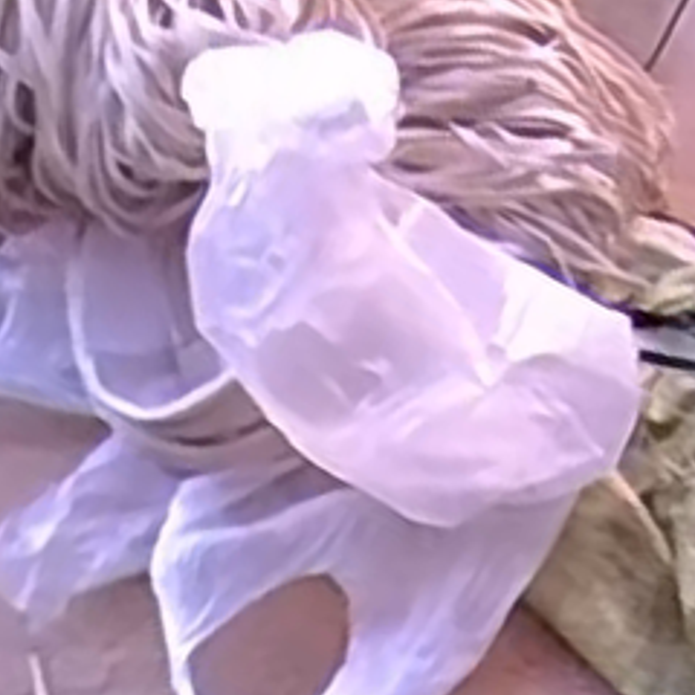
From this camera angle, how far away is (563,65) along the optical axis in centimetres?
105.5

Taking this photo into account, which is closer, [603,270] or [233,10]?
[233,10]

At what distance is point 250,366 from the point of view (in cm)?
89.0

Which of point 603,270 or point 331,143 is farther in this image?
point 603,270

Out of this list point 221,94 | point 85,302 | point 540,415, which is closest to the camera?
point 221,94

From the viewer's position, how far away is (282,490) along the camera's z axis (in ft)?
3.333

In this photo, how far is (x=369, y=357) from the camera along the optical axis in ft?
2.865

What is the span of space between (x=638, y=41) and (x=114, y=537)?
55.3 centimetres

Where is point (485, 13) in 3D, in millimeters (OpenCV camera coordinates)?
(84, -205, 1040)

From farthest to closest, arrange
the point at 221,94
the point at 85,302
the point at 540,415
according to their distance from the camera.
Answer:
1. the point at 85,302
2. the point at 540,415
3. the point at 221,94

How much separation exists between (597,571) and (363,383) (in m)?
0.187

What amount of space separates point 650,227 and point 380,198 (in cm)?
23.5

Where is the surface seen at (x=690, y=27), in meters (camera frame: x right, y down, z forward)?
(0.255, -0.238, 1.251)

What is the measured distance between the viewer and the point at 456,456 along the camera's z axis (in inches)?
35.36

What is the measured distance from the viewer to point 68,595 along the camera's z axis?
974mm

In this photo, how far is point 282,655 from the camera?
0.961 m

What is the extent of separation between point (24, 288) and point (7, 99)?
139mm

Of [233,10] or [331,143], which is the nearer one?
[331,143]

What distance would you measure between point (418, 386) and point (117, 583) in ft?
0.754

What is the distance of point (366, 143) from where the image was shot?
2.731ft

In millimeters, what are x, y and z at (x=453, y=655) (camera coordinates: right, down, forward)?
(57, 167, 922)

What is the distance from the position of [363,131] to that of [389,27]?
203 millimetres

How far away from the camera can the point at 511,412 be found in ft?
2.941
